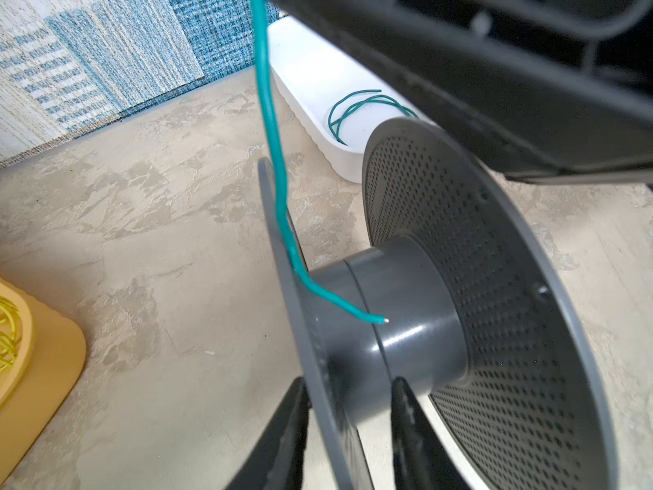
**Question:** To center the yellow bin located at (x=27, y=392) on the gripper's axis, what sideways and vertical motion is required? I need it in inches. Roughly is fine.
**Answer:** You'd move 9 in to the left and 4 in down.

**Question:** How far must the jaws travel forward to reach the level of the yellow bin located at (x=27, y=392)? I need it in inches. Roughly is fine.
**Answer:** The yellow bin located at (x=27, y=392): 3 in.

